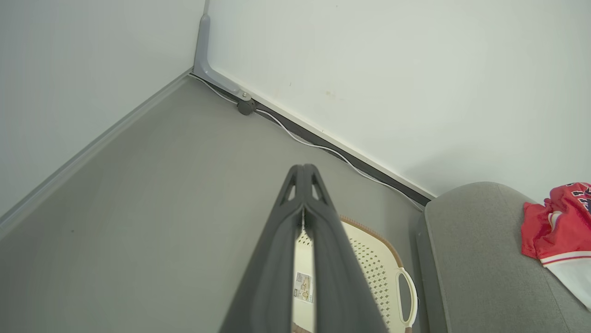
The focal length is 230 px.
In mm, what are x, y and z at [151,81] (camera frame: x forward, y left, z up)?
(468, 304, 165)

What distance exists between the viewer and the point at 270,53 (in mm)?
599

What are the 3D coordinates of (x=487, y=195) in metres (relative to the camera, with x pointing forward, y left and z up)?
(0.533, -0.473, -0.088)

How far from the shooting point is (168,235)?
1.359 feet

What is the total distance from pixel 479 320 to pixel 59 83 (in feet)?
2.565

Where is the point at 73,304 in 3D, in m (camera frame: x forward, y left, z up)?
(0.300, 0.318, -0.209)

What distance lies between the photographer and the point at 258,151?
0.630m

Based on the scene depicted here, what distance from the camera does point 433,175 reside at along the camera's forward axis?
0.752m

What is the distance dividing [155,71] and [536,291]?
2.756 feet

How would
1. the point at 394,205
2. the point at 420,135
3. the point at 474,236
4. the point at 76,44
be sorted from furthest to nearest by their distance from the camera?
the point at 394,205 → the point at 420,135 → the point at 474,236 → the point at 76,44

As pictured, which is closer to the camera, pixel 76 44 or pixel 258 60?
pixel 76 44

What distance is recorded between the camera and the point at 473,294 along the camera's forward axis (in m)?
0.437

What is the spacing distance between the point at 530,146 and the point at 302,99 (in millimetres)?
668

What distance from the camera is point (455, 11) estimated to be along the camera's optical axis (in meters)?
0.456

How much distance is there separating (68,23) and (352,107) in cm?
59.6

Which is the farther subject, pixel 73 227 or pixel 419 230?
pixel 419 230

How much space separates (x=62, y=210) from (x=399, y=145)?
810 millimetres

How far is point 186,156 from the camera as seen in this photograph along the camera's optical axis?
523mm

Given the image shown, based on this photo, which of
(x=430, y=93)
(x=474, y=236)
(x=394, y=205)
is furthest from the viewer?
(x=394, y=205)

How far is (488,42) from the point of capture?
0.476 metres

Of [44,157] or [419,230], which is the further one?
[419,230]

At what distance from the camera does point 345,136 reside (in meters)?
0.728

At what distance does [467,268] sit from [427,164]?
34.3cm
